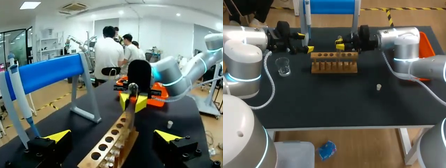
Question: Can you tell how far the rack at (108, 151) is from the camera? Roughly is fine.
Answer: It's roughly 222 millimeters from the lens.

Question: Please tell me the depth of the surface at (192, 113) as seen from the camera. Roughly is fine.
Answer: Looks like 481 millimeters.

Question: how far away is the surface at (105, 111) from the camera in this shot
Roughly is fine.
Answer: About 519 millimeters from the camera.

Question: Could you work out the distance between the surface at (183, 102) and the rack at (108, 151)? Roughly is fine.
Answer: The distance is about 597 millimeters.

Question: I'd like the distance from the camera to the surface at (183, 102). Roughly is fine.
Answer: Estimated at 598 millimeters.

